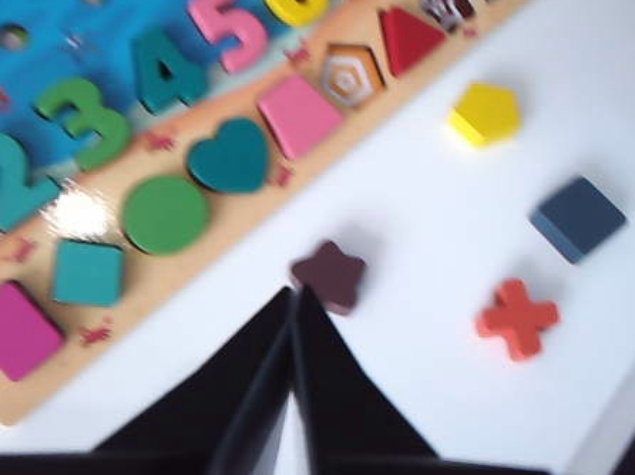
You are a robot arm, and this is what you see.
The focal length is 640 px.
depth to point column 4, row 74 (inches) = 10.9
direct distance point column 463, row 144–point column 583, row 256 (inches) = 3.2
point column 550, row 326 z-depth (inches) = 11.2
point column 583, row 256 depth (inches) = 11.6
